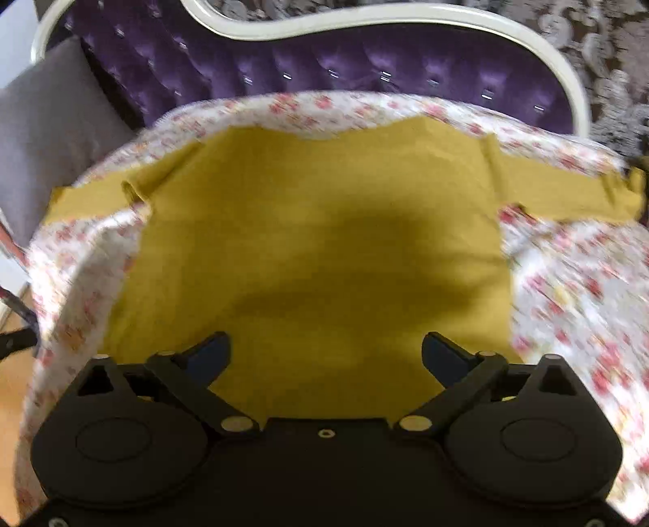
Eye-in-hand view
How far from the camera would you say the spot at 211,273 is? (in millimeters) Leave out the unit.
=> 266
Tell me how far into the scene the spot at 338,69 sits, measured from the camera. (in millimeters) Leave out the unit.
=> 453
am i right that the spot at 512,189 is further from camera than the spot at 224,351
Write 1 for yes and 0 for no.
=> 1
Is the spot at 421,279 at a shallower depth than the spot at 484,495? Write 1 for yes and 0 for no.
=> 0
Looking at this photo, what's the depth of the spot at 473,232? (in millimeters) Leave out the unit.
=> 262
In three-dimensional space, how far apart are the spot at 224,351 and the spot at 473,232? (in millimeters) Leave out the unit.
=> 241
